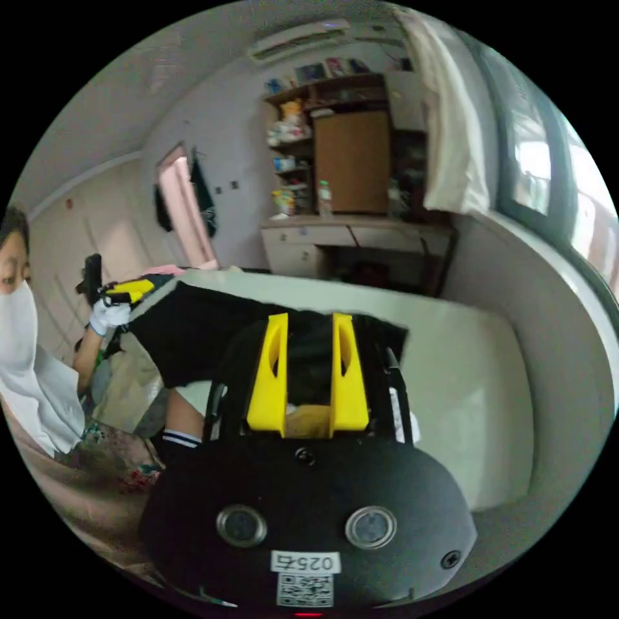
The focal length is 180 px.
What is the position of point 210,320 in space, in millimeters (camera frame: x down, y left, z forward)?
(15, 304, 497)

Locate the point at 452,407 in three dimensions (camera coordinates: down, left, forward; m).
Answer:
(0.161, -0.247, 0.239)

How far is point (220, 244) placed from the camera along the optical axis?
8.307 feet

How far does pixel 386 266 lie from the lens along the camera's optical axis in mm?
1730

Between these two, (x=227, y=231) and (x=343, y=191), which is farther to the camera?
(x=227, y=231)

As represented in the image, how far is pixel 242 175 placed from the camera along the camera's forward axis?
1664mm

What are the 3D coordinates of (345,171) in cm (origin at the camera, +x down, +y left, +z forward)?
(-105.4, -24.2, 107.9)

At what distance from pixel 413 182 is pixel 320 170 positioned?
68.9cm

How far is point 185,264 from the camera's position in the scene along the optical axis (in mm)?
3227

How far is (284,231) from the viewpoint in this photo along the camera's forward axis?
4.429 ft

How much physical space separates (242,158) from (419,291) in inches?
94.08

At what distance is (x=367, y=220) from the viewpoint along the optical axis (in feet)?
3.642

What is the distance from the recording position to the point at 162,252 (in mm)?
3041

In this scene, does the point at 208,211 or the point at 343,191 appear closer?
the point at 343,191

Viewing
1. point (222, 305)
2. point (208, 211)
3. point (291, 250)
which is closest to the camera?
point (222, 305)

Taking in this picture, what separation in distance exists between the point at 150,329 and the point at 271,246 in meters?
1.200

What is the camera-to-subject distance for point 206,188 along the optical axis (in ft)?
6.298

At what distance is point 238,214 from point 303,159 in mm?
1219

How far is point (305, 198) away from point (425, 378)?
1714mm

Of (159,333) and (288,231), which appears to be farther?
(288,231)

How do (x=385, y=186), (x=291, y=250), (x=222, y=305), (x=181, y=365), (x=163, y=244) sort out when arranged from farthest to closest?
1. (x=163, y=244)
2. (x=291, y=250)
3. (x=385, y=186)
4. (x=222, y=305)
5. (x=181, y=365)

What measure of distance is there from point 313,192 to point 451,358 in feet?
5.297

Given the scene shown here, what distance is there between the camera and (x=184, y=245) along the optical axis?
2807mm
